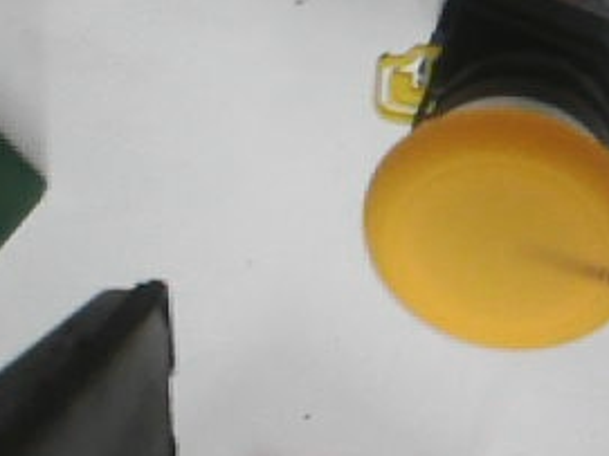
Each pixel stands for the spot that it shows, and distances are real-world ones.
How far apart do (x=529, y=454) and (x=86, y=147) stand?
0.407 feet

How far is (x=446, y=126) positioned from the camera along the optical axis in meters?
0.13

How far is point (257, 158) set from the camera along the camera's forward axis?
9.27 inches

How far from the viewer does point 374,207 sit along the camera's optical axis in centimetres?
14.2

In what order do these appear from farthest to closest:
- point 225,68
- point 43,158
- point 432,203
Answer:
point 43,158
point 225,68
point 432,203

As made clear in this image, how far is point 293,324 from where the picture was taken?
0.854 feet

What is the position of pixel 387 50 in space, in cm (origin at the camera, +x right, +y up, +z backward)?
(1.6, 3.4, -21.2)

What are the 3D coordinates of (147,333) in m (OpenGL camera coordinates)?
(-0.015, -0.010, -0.113)

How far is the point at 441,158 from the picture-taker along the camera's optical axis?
0.13 meters

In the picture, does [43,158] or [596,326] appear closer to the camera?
[596,326]

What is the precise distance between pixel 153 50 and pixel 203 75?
11 mm

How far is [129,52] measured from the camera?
0.23 m

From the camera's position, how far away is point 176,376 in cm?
28.1

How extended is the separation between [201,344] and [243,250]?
0.105 feet

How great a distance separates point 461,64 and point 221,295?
0.11 meters

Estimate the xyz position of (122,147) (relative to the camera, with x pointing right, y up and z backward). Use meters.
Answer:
(-0.039, 0.018, -0.244)

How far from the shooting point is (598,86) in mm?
162

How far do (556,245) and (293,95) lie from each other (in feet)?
0.33

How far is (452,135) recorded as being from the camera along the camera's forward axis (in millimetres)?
132

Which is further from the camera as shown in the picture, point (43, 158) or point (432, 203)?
point (43, 158)

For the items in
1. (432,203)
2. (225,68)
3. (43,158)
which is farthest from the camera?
(43,158)
